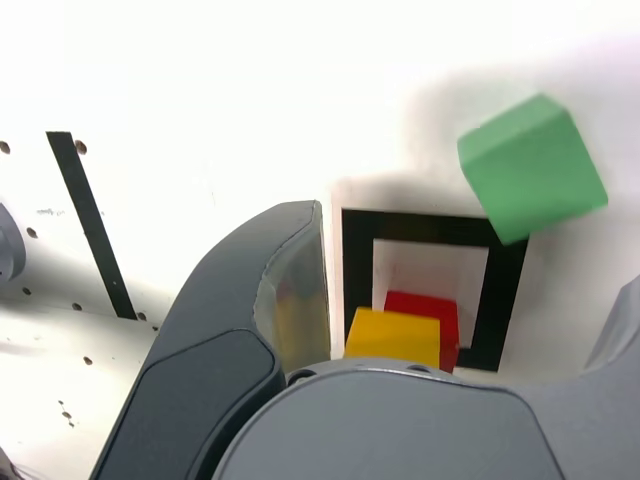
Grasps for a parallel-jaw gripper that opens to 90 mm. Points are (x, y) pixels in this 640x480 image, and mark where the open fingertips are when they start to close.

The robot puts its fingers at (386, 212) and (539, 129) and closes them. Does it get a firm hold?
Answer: No

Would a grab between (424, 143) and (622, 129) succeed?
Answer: Yes

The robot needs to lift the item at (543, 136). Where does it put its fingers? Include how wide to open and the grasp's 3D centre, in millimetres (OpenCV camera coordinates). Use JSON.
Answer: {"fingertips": [[452, 192], [598, 120]], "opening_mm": 63, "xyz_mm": [89, -36, 171]}

